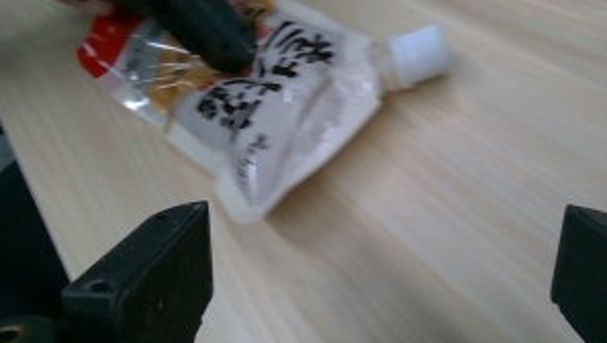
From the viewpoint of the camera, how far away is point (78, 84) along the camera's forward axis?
26.0 centimetres

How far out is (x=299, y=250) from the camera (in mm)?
157

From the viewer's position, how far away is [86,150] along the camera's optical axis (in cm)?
23.0

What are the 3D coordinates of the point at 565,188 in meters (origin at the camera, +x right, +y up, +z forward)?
(0.081, -0.005, 0.131)

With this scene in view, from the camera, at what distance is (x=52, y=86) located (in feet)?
0.89

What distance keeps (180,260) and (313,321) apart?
0.242ft

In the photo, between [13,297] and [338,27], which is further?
[13,297]

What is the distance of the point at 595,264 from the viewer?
0.08 m

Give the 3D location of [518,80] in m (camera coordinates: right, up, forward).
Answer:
(0.077, 0.033, 0.154)

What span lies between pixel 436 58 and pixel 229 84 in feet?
0.27

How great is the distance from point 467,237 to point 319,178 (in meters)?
0.06

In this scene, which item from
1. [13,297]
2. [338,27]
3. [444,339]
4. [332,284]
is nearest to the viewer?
[444,339]

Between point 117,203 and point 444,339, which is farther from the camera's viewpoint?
point 117,203

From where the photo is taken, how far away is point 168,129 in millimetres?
196

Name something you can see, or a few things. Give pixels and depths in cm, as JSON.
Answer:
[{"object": "pouch", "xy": [295, 101], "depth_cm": 16.2}]

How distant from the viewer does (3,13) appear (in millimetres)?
342

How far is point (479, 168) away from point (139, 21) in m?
0.16

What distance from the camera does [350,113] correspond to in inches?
6.26
